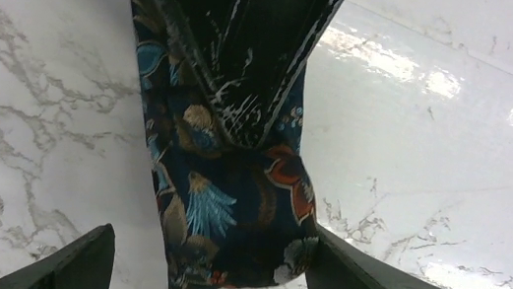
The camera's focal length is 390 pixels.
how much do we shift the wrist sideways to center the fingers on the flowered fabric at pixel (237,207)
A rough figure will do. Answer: right by 1 cm
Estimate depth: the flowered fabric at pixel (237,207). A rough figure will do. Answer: 12 cm
